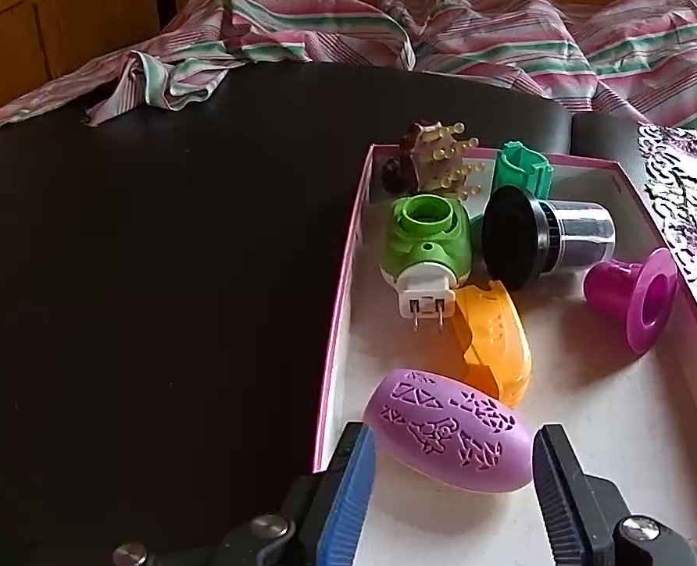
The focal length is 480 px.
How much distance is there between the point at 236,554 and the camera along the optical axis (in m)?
0.068

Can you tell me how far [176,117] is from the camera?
19.22 inches

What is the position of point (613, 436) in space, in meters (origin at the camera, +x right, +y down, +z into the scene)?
(0.122, 0.073, 0.191)

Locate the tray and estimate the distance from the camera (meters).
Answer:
[681,279], 0.222 meters

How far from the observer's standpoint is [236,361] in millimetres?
253

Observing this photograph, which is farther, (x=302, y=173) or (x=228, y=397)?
(x=302, y=173)

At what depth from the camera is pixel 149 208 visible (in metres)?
0.365

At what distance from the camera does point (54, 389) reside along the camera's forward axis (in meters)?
0.246

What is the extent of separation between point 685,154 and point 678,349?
0.968 feet

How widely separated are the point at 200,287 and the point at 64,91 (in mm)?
570

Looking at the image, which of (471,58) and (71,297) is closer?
(71,297)

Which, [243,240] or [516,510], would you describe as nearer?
[516,510]

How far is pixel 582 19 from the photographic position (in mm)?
676

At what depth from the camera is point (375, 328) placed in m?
0.251

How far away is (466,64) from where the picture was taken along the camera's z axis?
613mm

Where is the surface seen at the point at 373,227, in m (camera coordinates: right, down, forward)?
(0.016, -0.036, 0.311)

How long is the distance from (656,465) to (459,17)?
70.0 centimetres

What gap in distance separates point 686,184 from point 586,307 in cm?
22.7
